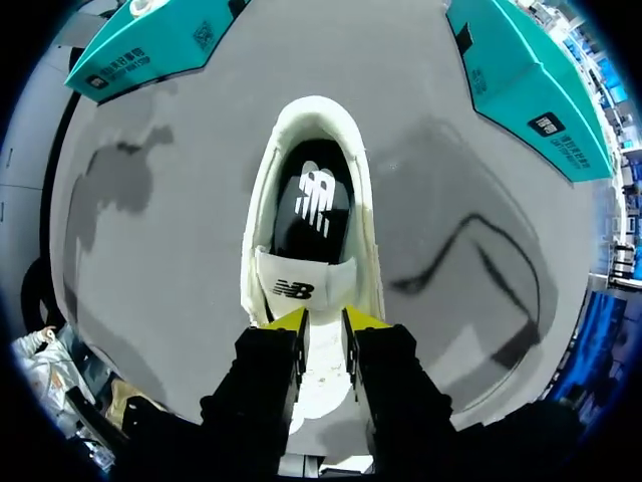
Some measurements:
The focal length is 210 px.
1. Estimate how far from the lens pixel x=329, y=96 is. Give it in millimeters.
209 mm
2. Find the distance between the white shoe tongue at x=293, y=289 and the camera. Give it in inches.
4.7 in
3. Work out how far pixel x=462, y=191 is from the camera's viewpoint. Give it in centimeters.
21.2 cm
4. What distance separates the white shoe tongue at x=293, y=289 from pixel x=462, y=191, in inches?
8.6 in
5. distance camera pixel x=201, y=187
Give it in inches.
8.2 in
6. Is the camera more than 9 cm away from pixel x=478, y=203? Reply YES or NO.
YES
